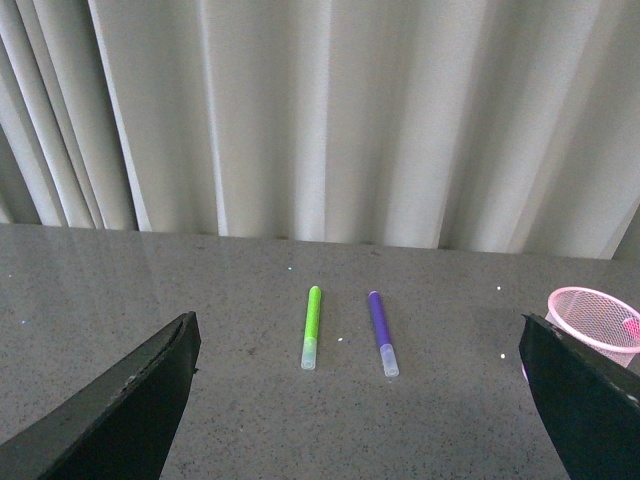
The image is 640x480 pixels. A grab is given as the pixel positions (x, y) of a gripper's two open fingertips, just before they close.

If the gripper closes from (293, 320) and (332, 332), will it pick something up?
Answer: Yes

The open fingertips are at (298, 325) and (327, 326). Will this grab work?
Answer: Yes

